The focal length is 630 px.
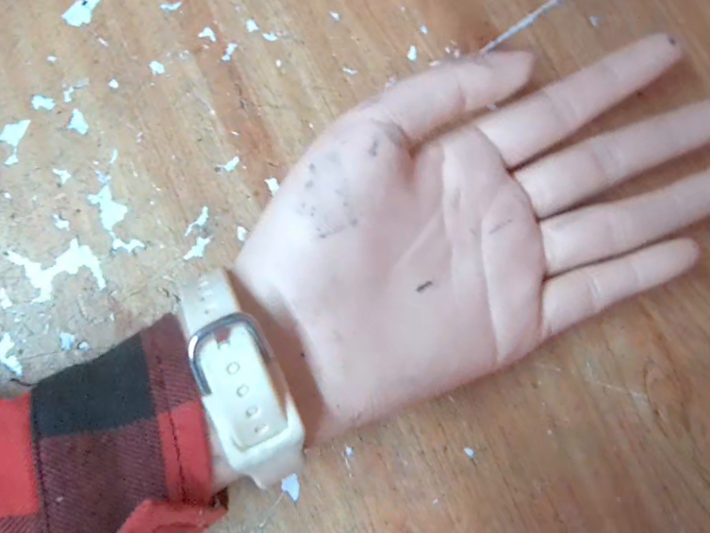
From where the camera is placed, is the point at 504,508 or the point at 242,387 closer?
the point at 242,387

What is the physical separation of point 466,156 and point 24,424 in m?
0.144

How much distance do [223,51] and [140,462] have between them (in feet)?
0.479

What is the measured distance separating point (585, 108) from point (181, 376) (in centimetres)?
15.0

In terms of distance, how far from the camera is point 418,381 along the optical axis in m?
0.188

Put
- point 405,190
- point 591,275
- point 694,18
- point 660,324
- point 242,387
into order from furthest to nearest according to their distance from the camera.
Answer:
point 694,18 → point 660,324 → point 591,275 → point 405,190 → point 242,387

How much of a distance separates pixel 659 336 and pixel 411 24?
13.8cm

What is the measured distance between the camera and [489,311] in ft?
0.639

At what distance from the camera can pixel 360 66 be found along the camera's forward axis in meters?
0.240

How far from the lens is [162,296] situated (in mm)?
217

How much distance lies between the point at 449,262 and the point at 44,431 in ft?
0.389

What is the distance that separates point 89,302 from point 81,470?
7.6 centimetres

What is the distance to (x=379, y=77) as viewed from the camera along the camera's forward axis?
0.787ft

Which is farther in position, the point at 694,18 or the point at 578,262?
the point at 694,18

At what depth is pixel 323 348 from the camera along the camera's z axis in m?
0.177

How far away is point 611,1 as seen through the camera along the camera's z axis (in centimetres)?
25.5

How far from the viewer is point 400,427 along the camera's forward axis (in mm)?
217

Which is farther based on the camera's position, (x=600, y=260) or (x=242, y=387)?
(x=600, y=260)

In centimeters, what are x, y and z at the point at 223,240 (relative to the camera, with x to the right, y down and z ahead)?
(-4.8, -0.9, 22.3)

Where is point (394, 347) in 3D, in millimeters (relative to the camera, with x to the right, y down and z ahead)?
(10, 21, 184)

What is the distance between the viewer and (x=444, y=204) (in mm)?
196

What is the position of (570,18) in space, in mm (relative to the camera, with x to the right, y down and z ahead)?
(82, -90, 252)

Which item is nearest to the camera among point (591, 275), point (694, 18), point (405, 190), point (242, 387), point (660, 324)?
point (242, 387)
